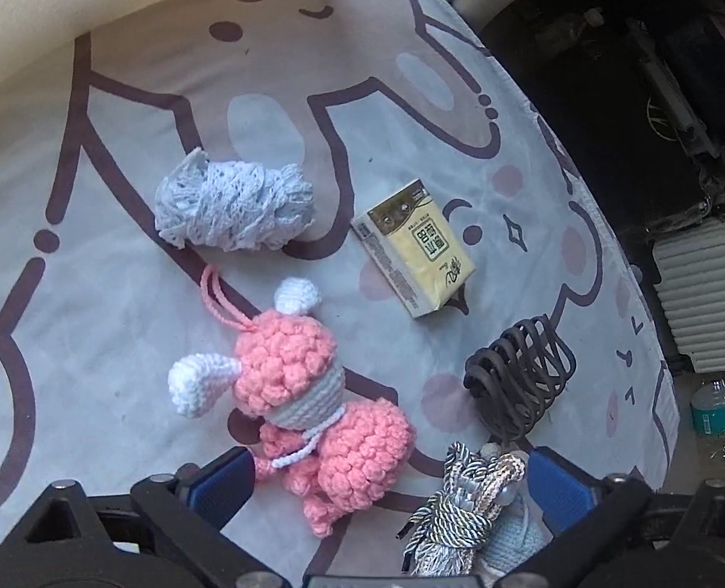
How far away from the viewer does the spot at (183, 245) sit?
21 cm, roughly.
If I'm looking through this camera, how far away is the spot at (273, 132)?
Around 27 cm.
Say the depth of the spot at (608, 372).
42 cm from the camera.
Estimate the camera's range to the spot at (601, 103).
The depth is 62 cm.
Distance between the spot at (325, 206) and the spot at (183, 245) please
approx 10 cm
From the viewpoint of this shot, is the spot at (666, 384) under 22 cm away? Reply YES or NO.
NO.
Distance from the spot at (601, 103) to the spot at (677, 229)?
Around 30 cm, point to point.
